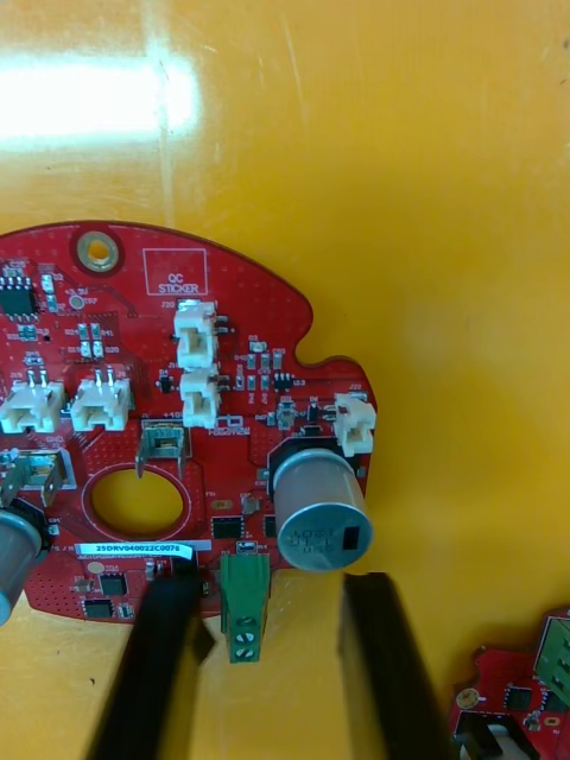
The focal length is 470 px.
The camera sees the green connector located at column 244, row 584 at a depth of 9.6 centimeters.
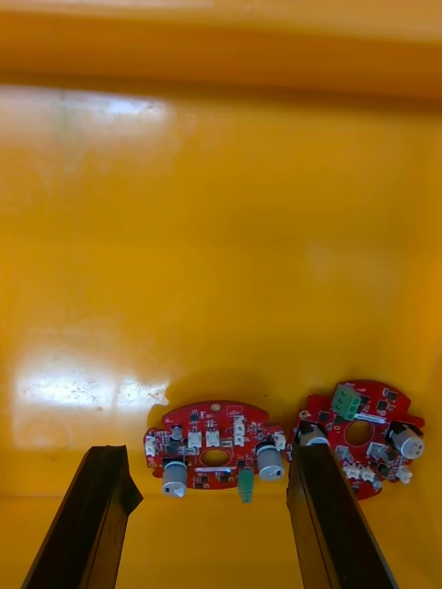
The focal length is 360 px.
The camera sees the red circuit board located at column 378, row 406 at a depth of 23.3 centimeters.
